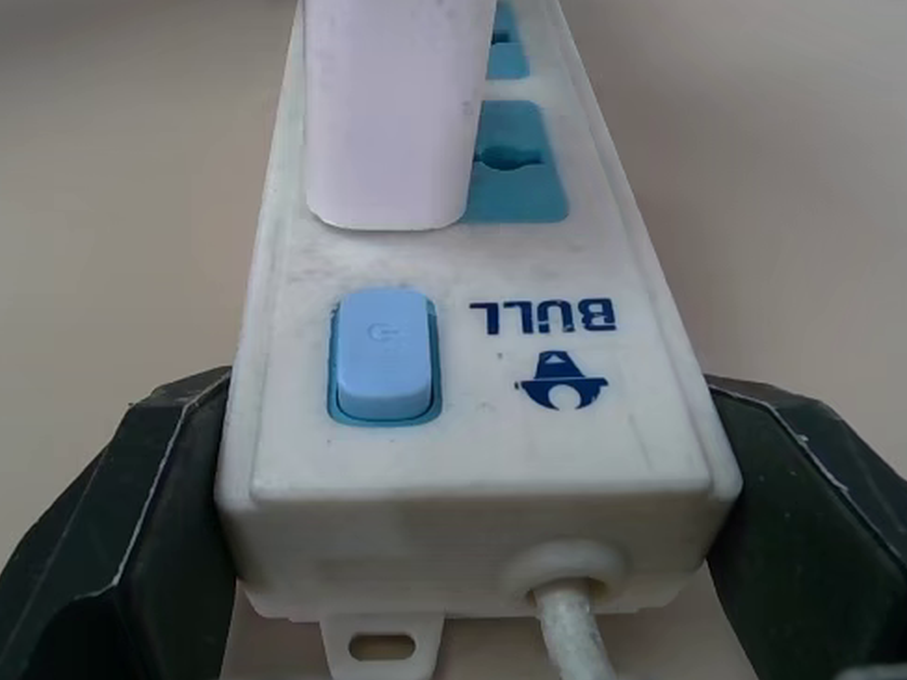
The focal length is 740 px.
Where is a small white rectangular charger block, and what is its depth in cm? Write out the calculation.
Location: (389, 56)
Endpoints: (305, 54), (487, 54)
Size in pixels = 487 - 305 = 182 px
Actual size ≈ 2.1 cm
Distance from the camera = focal length * actual size / size in pixels = 740 * 2.1 / 182 = 8.5 cm
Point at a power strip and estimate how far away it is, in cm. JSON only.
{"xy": [467, 326], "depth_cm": 8.8}
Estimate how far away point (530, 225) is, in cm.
9.9
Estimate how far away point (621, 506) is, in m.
0.075
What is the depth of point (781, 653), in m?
0.070
